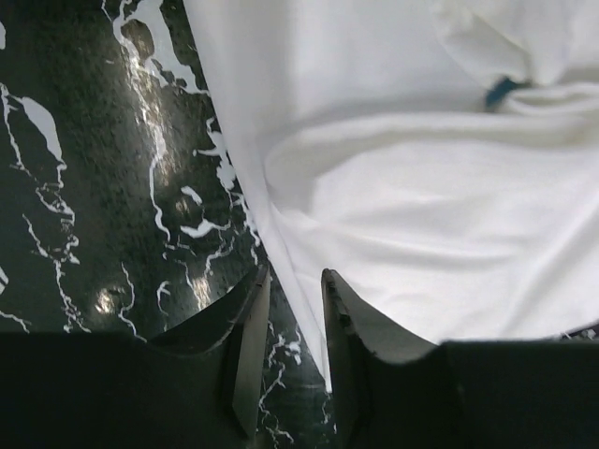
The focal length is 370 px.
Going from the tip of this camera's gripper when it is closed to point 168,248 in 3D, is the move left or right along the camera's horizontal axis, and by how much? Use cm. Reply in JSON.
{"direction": "left", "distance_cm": 6.8}

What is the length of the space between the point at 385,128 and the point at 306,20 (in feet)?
0.18

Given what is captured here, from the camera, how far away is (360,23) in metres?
0.13

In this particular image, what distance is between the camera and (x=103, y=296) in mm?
204

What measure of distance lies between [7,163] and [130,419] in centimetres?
16.5

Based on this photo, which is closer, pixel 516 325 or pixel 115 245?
pixel 115 245

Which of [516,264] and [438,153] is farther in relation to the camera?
[516,264]

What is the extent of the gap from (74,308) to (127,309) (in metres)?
0.03

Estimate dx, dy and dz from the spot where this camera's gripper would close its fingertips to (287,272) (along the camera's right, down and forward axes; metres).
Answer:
(-0.005, 0.006, 0.055)

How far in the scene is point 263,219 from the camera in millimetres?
182

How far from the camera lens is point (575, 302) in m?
0.25

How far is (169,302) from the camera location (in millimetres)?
214

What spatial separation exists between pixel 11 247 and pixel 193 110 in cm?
11.6

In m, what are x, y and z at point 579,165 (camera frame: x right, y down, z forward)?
(0.140, -0.032, 0.181)

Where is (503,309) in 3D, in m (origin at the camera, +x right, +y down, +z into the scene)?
(0.130, 0.052, 0.233)

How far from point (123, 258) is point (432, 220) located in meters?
0.16

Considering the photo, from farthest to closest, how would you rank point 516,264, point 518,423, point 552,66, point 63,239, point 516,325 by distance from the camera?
point 516,325 > point 516,264 > point 63,239 > point 552,66 > point 518,423

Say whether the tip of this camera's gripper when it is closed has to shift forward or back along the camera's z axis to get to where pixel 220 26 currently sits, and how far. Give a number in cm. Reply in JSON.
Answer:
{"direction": "back", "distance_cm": 1.9}

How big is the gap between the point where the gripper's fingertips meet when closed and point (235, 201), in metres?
0.05

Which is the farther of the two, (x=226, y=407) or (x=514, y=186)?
(x=514, y=186)

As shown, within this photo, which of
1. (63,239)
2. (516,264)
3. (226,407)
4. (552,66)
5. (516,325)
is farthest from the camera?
(516,325)

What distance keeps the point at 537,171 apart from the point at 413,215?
0.210ft

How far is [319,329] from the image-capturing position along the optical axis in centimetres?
23.2

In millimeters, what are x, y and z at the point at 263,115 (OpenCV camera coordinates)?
(-15, -46, 151)

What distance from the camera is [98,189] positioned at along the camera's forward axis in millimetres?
166

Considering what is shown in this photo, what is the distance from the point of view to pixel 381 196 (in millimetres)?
178

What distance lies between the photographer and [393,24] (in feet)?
0.44
